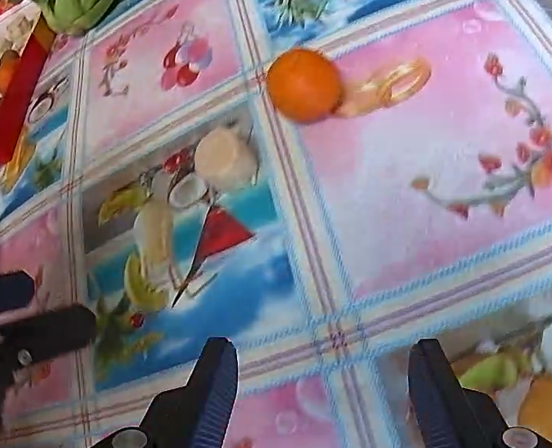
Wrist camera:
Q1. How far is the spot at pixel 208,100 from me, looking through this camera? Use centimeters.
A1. It's about 26.9 cm away.

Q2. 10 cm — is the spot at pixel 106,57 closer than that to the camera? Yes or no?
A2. No.

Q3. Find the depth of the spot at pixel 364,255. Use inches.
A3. It's about 7.7 in away.

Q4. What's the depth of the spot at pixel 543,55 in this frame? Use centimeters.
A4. Close to 19.5 cm.

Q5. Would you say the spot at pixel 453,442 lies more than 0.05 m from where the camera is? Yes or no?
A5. Yes.

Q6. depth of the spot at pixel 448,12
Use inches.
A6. That's 8.9 in.

